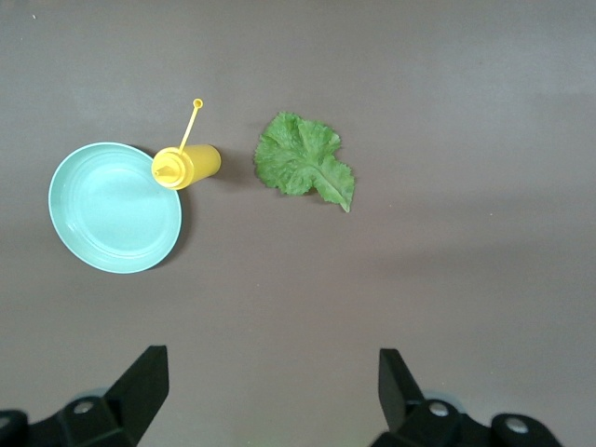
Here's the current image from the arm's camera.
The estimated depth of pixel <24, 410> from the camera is 65 centimeters.
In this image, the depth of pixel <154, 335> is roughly 61 centimeters.
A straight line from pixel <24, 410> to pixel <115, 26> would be 67 centimeters long.
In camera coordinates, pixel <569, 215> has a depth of 55 centimeters.
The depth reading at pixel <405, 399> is 11 centimeters.
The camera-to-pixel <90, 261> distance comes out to 56 centimeters.
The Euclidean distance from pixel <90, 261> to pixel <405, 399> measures 57 centimeters.
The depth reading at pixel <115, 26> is 50 centimeters.
